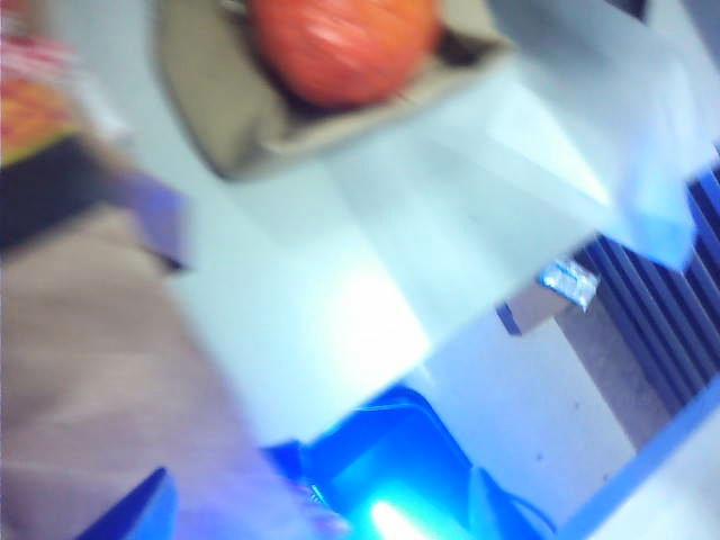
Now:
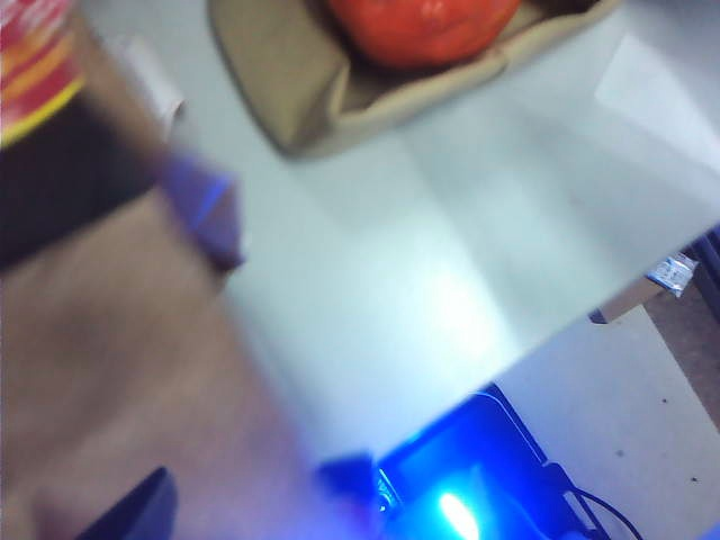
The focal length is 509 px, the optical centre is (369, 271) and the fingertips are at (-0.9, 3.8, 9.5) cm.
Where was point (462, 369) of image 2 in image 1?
[379, 363]
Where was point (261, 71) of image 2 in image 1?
[202, 105]
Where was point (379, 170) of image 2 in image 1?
[306, 192]
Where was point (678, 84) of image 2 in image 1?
[557, 124]
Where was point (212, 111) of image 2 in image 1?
[155, 139]
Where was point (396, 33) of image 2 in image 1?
[322, 79]
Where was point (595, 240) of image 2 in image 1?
[491, 251]
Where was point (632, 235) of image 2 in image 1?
[521, 247]
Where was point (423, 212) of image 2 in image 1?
[344, 228]
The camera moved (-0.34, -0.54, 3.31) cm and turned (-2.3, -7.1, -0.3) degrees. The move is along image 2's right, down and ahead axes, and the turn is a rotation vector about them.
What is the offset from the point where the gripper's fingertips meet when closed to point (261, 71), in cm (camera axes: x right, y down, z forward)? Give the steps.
In image 1: (202, 105)
Lens distortion: small
Corrected for the turn = (202, 105) rotated by (2.3, 7.1, 0.3) degrees = (269, 87)
Shift in y = 87 - 71 = 16 px
Pixels from centre = 87 - 271 = -184 px
Depth = (focal length * move down - pixels from centre * move ahead) / shift = (509 * (-0.54) - (-184) * 3.31) / 16 = (-274.86 - (-609.04)) / 16 = 334.18 / 16 = 20.9 cm
Right of the camera = (x - centre x) * depth / focal length = (261 - 369) * 20.9 / 509 = -4.4 cm
Down from the camera = (y - centre y) * depth / focal length = (71 - 271) * 20.9 / 509 = -8.2 cm
From the fingertips = (right, down, depth) - fingertips = (-4.4, -8.2, 20.9) - (-0.9, 3.8, 9.5) = (-3.5, -12.0, 11.4) cm
If I closed now, would that point be between the fingertips? no
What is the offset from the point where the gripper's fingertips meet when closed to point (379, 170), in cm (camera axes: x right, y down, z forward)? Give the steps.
In image 1: (306, 192)
Lens distortion: small
Corrected for the turn = (306, 192) rotated by (2.3, 7.1, 0.3) degrees = (370, 171)
Shift in x = 370 - 379 = -9 px, too small to triangulate
Depth ~ 22.0 cm
Right of the camera = (x - centre x) * depth / focal length = (379 - 369) * 22.0 / 509 = 0.4 cm
Down from the camera = (y - centre y) * depth / focal length = (170 - 271) * 22.0 / 509 = -4.4 cm
From the fingertips = (right, down, depth) - fingertips = (0.4, -4.4, 22.0) - (-0.9, 3.8, 9.5) = (1.3, -8.2, 12.5) cm
If I closed now, would that point be between the fingertips? no
